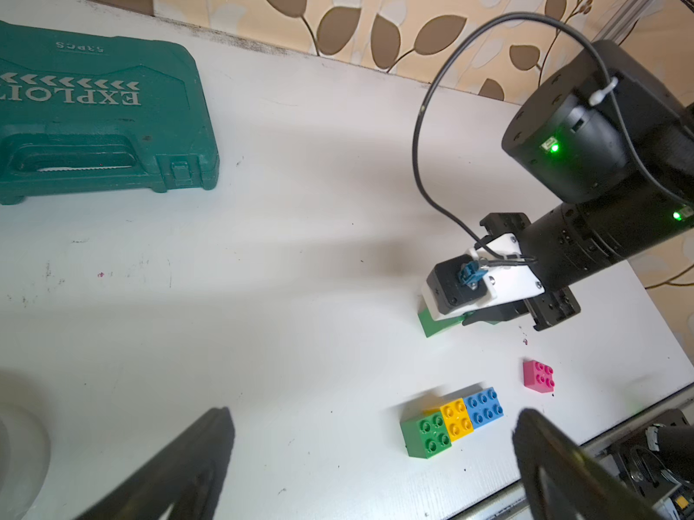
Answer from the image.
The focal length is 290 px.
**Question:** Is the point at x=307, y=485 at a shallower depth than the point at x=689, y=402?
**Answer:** Yes

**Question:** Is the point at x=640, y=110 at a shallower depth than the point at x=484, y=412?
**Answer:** Yes

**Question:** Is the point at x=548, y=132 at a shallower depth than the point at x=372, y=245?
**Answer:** Yes

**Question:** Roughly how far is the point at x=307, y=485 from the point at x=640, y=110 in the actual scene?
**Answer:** Approximately 36 cm

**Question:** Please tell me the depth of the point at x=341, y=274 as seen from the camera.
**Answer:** Approximately 37 cm

